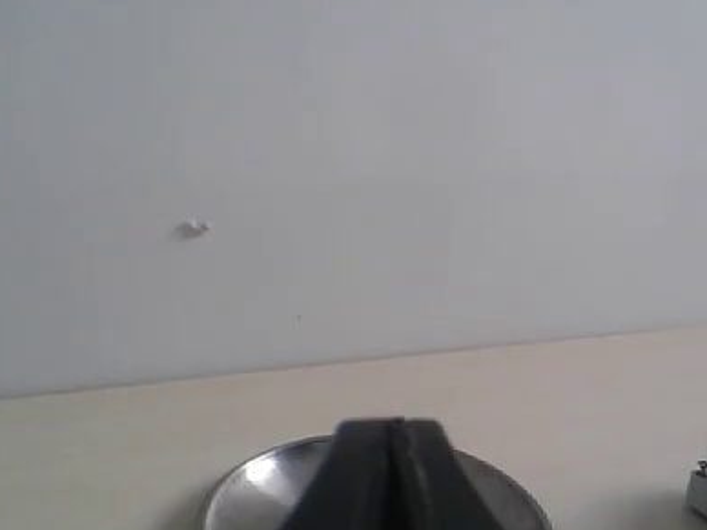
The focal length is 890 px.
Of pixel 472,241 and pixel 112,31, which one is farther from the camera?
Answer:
Pixel 472,241, it's more distant.
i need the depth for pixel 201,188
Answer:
Roughly 26.5 inches.
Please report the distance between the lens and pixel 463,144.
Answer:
Close to 29.1 inches.
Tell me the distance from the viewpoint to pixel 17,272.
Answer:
25.5 inches or so.
